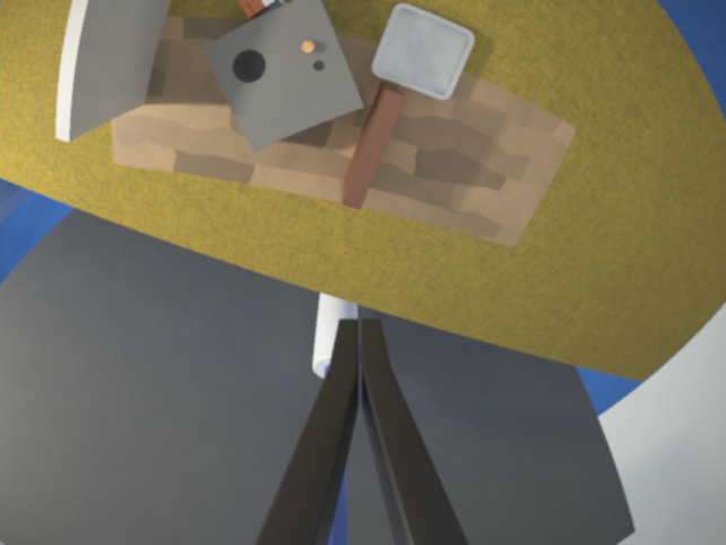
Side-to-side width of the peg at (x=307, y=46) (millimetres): 11 mm
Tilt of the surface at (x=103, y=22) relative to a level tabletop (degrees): 90 deg
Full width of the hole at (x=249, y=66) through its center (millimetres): 35 mm
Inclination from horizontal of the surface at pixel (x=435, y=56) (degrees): 0 deg
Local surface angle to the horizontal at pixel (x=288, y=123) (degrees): 0 deg
